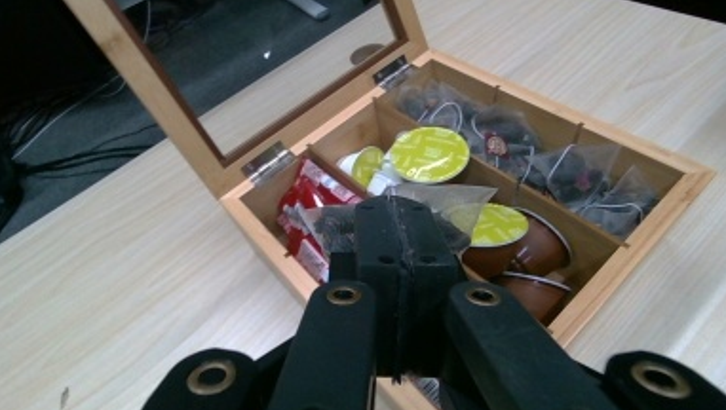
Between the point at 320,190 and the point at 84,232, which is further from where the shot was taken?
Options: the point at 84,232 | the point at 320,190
the point at 84,232
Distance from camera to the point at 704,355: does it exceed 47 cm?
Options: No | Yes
No
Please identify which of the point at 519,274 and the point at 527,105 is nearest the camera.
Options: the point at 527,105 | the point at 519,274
the point at 519,274
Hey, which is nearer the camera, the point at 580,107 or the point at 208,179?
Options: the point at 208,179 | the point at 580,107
the point at 208,179
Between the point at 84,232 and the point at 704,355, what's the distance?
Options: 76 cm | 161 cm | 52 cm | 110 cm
52 cm
